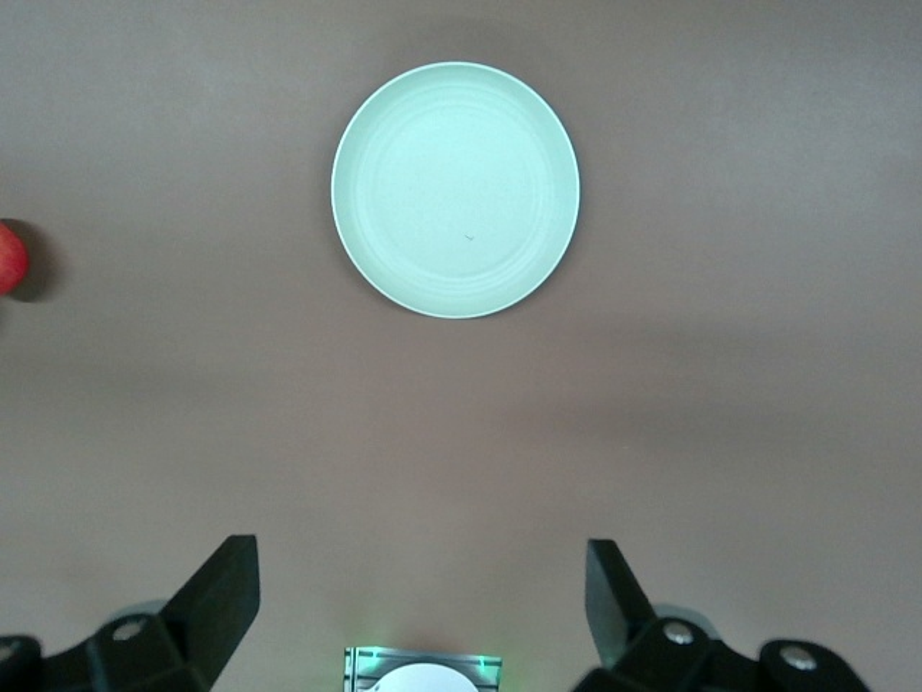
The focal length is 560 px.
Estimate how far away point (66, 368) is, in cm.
57.9
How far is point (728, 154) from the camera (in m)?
0.52
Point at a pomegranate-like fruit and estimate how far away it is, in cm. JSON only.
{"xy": [9, 260], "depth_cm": 50.7}
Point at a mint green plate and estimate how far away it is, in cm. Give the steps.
Position in the image: (457, 189)
Opposite edges: (455, 62), (455, 319)
Size in the image = 319 - 62 = 257 px
Physical size: about 22.9 cm
Depth = focal length * physical size / size in the image = 560 * 22.9 / 257 = 49.9 cm
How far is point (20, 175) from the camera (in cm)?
52.5
